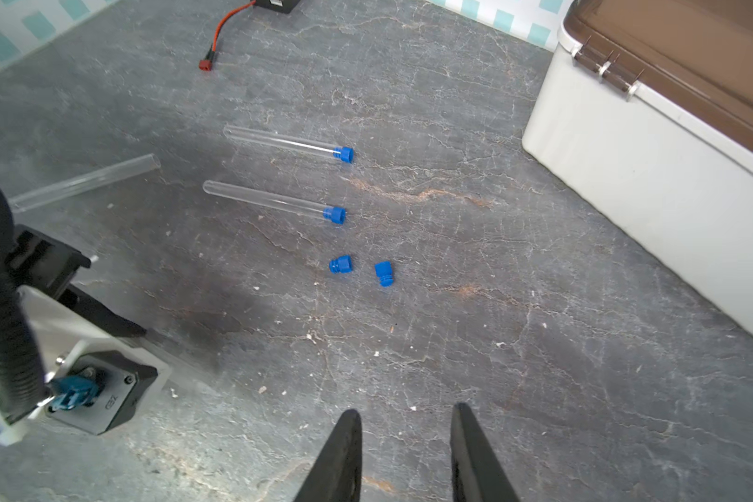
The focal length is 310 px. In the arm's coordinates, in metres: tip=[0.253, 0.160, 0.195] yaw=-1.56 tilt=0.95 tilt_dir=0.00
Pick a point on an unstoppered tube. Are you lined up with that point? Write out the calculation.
Unstoppered tube: at (84, 180)
Going straight down, the gripper lands at: (400, 433)
Error right in the picture ~ -0.353 m
Error up in the picture ~ 0.225 m
Picture right, in the arm's axes = (cos(yaw), sin(yaw)) = (cos(-1.56), sin(-1.56)) = (0.011, -1.000)
Picture up, in the arm's axes = (-sin(yaw), cos(yaw)) = (1.000, 0.011)
Move = error right * picture right + error up * picture up = -0.353 * (0.011, -1.000) + 0.225 * (1.000, 0.011) = (0.221, 0.355) m
Goal = tip + move = (0.253, 0.160) + (0.221, 0.355) = (0.474, 0.515) m
Distance to move = sqrt(0.221**2 + 0.355**2) = 0.418 m
Lined up (within 0.02 m)? 0.418 >= 0.02, so no
